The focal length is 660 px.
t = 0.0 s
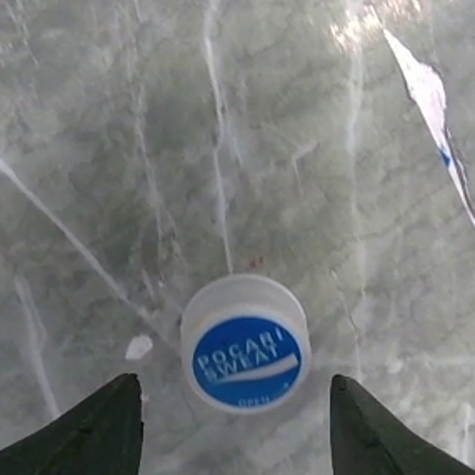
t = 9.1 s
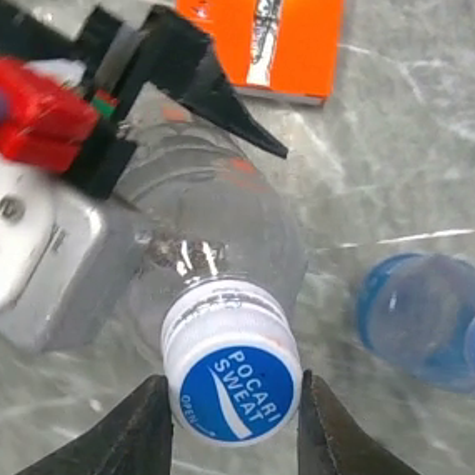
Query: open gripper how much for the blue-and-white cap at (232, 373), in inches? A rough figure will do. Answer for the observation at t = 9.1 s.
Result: Approximately 1 inch
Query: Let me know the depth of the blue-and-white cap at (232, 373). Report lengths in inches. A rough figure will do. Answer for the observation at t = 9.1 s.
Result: Approximately 5 inches
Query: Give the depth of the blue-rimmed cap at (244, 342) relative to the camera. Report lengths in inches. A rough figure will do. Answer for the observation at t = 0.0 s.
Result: Approximately 6 inches
